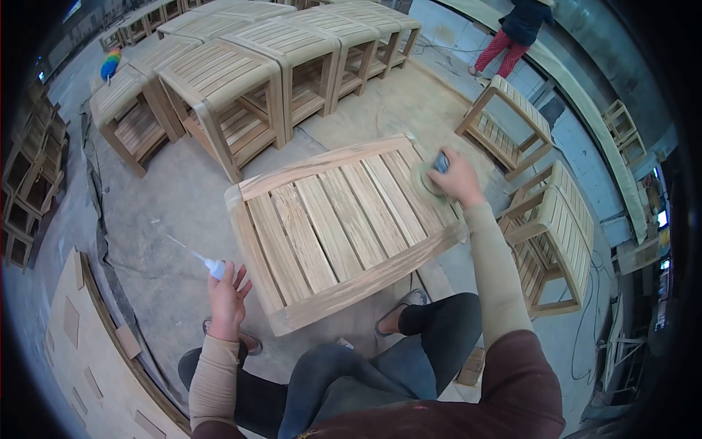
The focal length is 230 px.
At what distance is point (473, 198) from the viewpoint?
0.346 m

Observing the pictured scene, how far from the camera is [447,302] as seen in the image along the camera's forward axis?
46.8cm

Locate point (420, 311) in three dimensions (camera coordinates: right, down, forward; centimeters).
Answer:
(20.7, 24.4, 55.7)

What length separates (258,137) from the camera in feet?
2.729

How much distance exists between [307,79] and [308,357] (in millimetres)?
1247

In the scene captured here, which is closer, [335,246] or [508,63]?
[335,246]

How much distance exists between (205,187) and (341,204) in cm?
75.7

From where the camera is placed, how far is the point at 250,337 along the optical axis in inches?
26.18

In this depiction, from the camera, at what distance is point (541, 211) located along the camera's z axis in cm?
61.4

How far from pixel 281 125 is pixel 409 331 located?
0.884m

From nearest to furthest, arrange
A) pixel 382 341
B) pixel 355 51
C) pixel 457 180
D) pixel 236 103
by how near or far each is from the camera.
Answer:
pixel 457 180 < pixel 382 341 < pixel 236 103 < pixel 355 51

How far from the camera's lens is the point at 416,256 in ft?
1.410

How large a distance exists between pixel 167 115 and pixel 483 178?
177.1 cm

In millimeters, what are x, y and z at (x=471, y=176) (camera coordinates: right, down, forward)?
(243, -86, 375)

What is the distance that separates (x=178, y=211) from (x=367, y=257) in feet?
2.883

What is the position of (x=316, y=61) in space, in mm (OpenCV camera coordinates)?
(-161, -947, 1082)

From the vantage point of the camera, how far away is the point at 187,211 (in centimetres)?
81.5

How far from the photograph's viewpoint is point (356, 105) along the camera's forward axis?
1167mm

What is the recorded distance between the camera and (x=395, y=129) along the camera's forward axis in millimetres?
1142

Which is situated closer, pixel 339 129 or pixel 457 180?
pixel 457 180

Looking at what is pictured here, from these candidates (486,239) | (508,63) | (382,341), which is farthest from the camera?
(508,63)

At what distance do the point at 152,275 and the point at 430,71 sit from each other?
2.327m

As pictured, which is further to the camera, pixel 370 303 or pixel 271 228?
pixel 370 303
